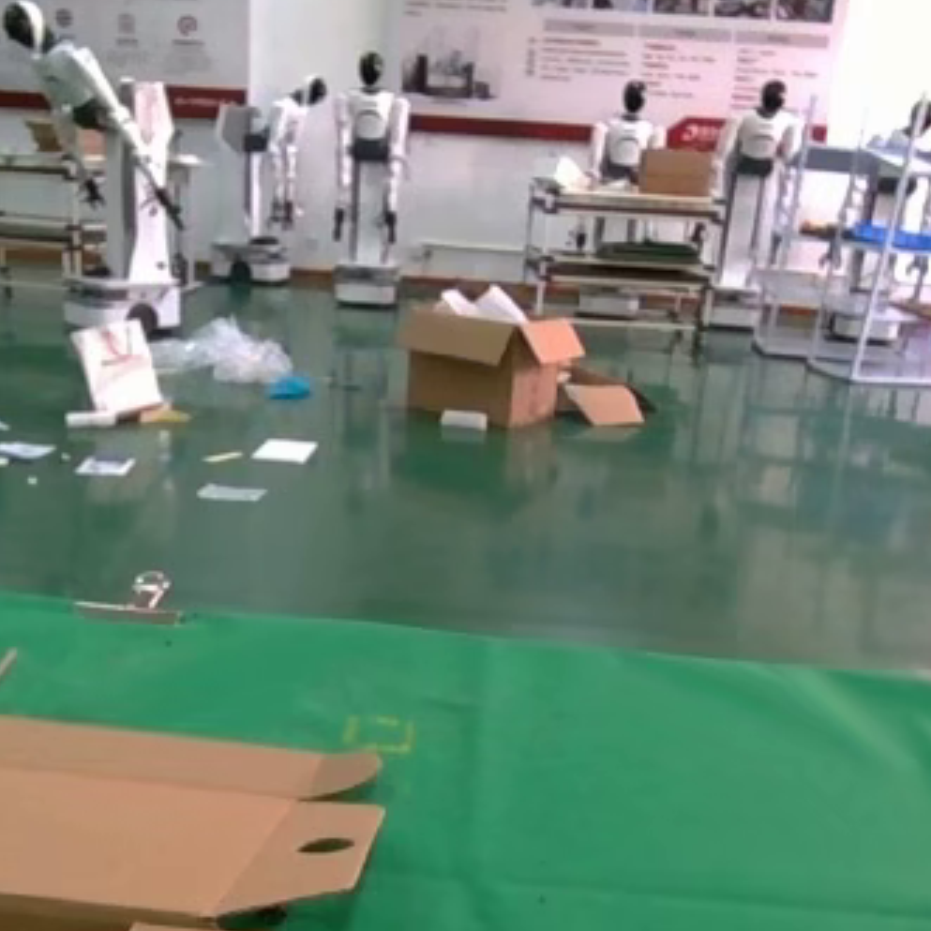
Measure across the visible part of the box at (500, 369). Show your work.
Actual span ≈ 56.5 cm
Endpoints: (408, 360), (557, 376)
Apparent span = √((557 - 408)² + (376 - 360)²) = 150 px
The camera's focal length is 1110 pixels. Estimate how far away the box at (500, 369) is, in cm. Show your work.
Distance from the camera = focal length × actual span / apparent span = 1110 × 56.5 / 150 = 418.1 cm
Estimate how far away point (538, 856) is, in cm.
53.5
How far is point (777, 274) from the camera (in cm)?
543.0
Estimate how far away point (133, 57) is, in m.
5.434
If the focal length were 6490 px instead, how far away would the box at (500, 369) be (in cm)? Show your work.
Distance from the camera = focal length × actual span / apparent span = 6490 × 56.5 / 150 = 2444.6 cm
